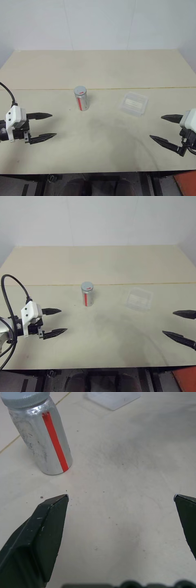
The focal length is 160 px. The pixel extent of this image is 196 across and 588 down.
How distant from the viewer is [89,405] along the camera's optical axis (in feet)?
1.14

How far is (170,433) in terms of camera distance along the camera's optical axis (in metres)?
0.27

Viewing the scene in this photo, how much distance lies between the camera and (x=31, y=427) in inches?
7.14

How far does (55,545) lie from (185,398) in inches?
15.57

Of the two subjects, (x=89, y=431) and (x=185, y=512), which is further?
(x=89, y=431)

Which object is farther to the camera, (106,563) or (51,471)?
(51,471)

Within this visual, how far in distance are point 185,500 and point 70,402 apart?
360mm

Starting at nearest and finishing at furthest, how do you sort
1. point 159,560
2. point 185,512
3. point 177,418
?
point 185,512, point 159,560, point 177,418

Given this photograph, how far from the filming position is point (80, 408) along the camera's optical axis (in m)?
0.34

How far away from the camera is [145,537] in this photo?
17.1cm

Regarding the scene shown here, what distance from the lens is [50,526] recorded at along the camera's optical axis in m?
0.07

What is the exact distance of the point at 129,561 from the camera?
0.519 ft

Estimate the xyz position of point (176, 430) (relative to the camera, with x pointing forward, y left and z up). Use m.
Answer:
(0.271, -0.138, 0.104)

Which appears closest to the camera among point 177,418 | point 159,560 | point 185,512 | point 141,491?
point 185,512

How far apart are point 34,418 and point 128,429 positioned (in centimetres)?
16.9

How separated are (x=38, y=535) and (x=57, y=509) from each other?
2.2 cm

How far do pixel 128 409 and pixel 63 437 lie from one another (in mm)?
184

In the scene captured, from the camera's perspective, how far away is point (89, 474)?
0.23 m

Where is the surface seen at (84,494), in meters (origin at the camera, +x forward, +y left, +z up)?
(0.213, 0.017, -0.006)

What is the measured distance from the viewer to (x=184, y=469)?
0.722ft

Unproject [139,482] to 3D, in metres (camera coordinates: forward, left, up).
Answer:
(0.215, -0.057, 0.010)

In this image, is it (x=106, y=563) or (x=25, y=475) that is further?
(x=25, y=475)

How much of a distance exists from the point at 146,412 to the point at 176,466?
0.15m
